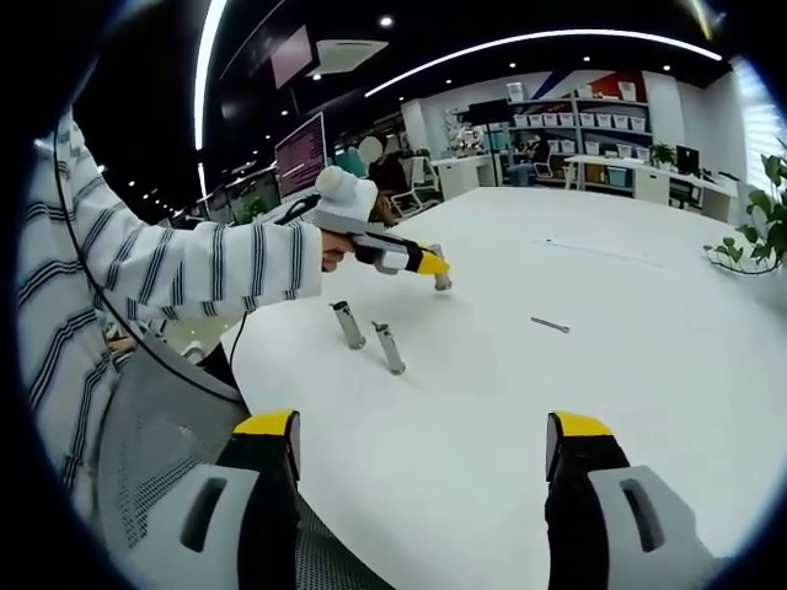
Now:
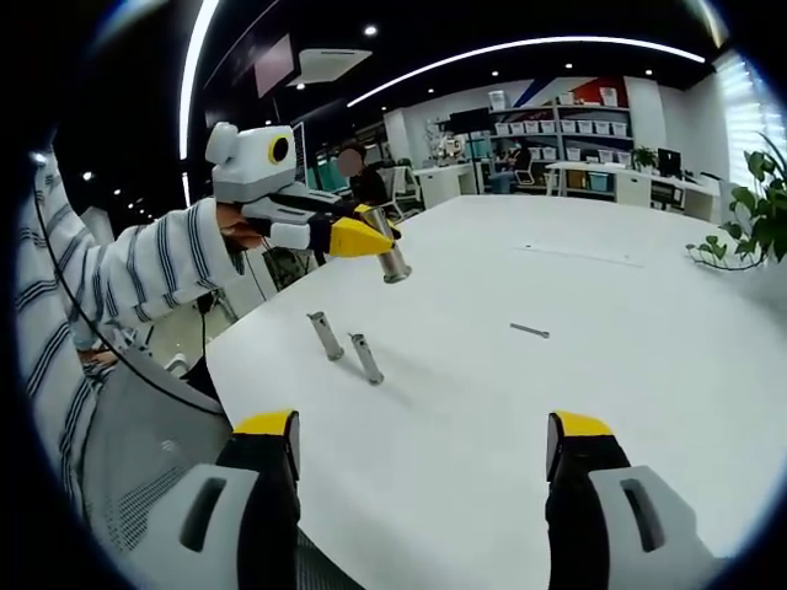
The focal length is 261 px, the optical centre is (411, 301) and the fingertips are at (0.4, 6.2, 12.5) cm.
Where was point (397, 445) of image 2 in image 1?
[416, 435]
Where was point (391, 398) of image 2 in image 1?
[411, 388]
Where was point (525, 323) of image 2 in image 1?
[545, 317]
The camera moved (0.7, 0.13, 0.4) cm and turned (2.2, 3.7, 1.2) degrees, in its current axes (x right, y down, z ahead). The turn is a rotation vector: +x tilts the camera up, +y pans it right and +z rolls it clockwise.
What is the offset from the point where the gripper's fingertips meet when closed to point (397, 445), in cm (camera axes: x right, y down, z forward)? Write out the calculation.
Match in image 1: (416, 435)
Lens distortion: too large to triangulate
Depth by eye: about 20.6 cm
Right of the camera: about -1.2 cm
Down from the camera: about 12.8 cm
Offset = (right, down, depth) - fingertips = (-1.2, 12.8, 20.6) - (0.4, 6.2, 12.5) = (-1.6, 6.6, 8.1) cm
Between the fingers? no
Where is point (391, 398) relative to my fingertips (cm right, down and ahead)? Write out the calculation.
Match in image 1: (411, 388)
Lens distortion: small
Corrected for the turn = (411, 388) rotated by (-2.2, -3.7, -1.2) degrees = (396, 400)
Parallax in x = 396 - 391 = 5 px, too small to triangulate
Depth by eye: about 25.6 cm
Right of the camera: about -2.0 cm
Down from the camera: about 10.1 cm
Offset = (right, down, depth) - fingertips = (-2.0, 10.1, 25.6) - (0.4, 6.2, 12.5) = (-2.4, 3.9, 13.1) cm
Between the fingers? no
